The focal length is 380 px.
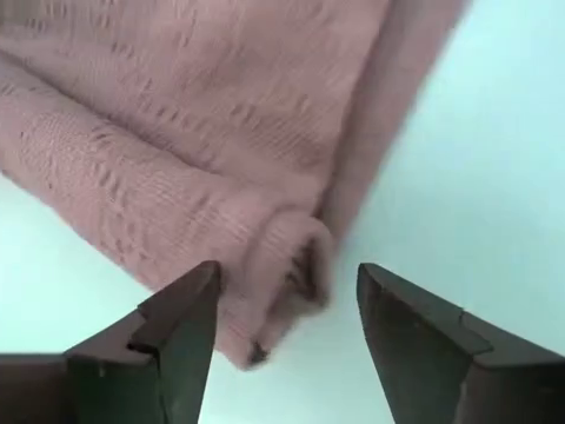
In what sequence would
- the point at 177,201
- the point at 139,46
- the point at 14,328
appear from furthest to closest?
1. the point at 14,328
2. the point at 139,46
3. the point at 177,201

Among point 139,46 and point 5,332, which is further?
point 5,332

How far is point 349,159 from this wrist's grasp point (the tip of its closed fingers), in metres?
0.06

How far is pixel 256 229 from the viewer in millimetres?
113

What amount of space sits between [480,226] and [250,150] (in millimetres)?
90

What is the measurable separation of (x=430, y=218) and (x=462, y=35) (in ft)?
0.20

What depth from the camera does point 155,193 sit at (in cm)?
13.4

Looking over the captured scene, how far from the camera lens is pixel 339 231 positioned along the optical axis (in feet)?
0.50

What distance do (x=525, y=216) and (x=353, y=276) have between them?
6.0cm

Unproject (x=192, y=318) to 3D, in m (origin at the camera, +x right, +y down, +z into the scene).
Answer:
(-0.018, 0.021, 0.074)

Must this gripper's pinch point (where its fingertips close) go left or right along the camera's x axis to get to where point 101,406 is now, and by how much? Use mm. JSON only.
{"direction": "left", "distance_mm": 20}

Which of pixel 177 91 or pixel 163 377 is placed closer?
pixel 163 377

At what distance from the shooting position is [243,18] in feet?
0.49

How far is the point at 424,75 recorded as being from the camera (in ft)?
0.45

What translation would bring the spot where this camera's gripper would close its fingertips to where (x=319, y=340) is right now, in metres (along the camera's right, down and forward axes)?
(0.014, 0.035, 0.051)

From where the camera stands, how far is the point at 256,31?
0.497 feet

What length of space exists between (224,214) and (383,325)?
5.7cm

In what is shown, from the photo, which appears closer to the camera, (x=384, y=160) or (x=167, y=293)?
(x=167, y=293)

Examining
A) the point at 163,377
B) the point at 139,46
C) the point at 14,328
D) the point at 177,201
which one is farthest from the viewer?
the point at 14,328

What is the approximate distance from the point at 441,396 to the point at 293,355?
0.10 m

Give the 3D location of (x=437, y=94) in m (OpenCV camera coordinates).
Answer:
(0.053, -0.040, 0.135)

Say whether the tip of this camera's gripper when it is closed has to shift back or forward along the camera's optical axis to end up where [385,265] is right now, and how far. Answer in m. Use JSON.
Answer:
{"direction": "forward", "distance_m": 0.037}

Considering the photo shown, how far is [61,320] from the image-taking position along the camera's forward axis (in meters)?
0.23

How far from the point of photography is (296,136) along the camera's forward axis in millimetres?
152

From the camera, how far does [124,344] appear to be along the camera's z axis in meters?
0.06

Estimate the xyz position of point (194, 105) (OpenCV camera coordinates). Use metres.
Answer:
(-0.039, -0.048, 0.168)
